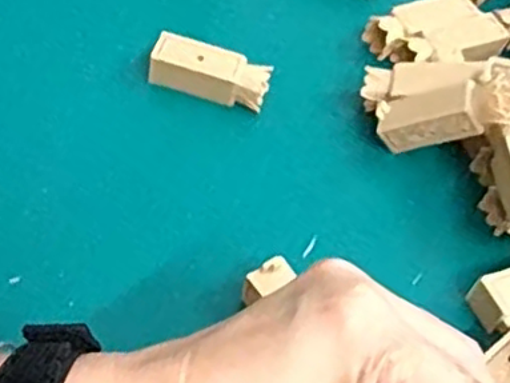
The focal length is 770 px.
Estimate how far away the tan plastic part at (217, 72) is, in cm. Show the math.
Endpoints: (149, 54), (269, 90)
Physical size ~ 6.5 cm
Size in pixels = sqrt((269 - 149)**2 + (90 - 54)**2) = 125 px
Distance = focal length * physical size / size in pixels = 770 * 6.5 / 125 = 40.0 cm
